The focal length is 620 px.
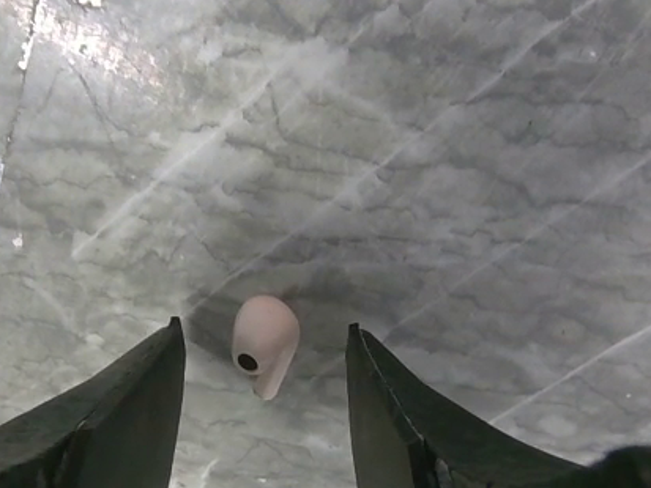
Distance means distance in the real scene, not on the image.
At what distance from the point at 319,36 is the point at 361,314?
0.213ft

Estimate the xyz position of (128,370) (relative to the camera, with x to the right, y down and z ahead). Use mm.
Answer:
(-35, 23, 108)

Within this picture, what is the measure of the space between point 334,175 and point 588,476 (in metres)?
0.102

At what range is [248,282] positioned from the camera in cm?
14.8

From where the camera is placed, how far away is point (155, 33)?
0.122 meters

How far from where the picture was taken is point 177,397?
0.136 meters

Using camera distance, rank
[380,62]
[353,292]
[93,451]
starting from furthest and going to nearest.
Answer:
[353,292]
[380,62]
[93,451]

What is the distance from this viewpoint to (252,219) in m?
0.140

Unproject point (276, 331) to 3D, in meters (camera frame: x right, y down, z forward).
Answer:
(-0.012, 0.021, 0.146)

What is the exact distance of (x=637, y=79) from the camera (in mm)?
124

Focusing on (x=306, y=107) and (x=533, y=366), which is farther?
(x=533, y=366)

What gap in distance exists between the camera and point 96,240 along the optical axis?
143 millimetres

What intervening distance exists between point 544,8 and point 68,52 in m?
0.093

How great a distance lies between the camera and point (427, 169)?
0.438ft

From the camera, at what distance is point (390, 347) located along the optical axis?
0.510 ft

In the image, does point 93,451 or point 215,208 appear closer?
point 93,451

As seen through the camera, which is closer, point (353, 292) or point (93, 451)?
point (93, 451)

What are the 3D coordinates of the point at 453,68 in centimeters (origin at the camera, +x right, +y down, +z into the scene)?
(2.5, -3.4, 12.4)

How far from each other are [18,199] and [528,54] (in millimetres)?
114

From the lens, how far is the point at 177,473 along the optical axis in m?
0.179

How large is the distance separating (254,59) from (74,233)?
6.0 centimetres

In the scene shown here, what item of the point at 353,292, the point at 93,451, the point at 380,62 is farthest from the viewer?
the point at 353,292

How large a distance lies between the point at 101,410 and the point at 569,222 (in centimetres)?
10.3
